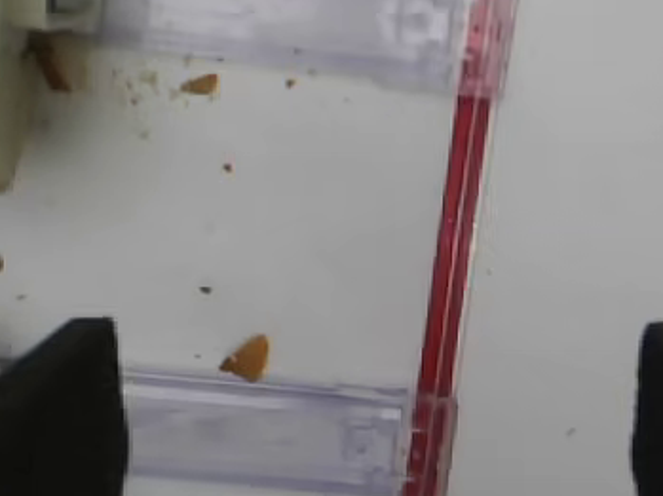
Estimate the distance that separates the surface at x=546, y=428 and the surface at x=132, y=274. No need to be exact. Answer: approx. 13 cm
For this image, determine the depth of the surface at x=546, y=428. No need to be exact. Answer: approx. 29 cm
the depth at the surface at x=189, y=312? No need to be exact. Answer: approx. 29 cm
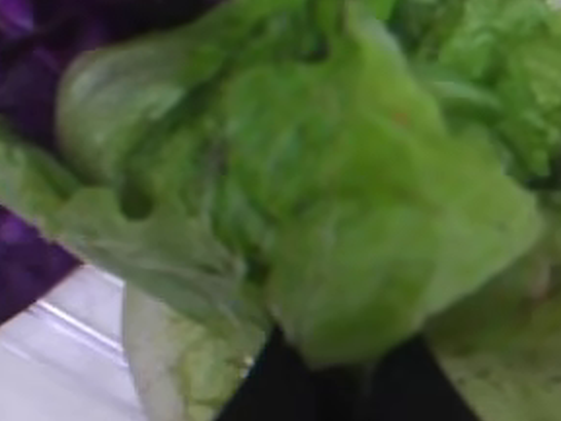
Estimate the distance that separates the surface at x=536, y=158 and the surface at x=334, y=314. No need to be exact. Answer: approx. 6 cm
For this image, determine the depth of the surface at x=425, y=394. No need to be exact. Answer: approx. 9 cm
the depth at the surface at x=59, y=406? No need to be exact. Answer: approx. 19 cm
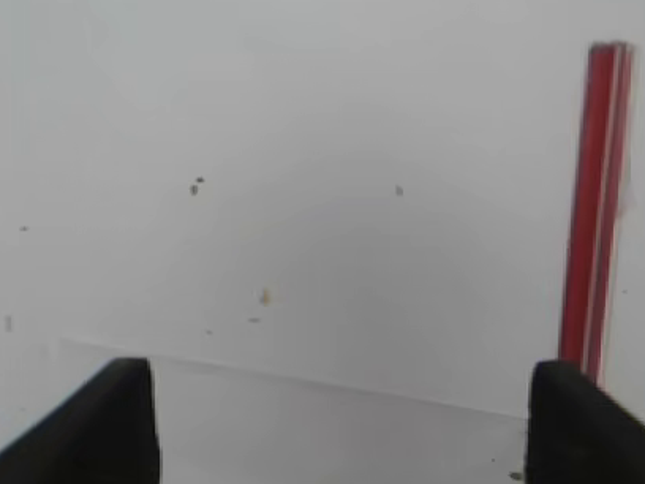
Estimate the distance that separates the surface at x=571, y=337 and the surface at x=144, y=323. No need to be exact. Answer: approx. 11 cm
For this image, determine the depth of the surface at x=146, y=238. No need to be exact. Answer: approx. 20 cm
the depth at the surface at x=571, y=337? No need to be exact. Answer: approx. 20 cm
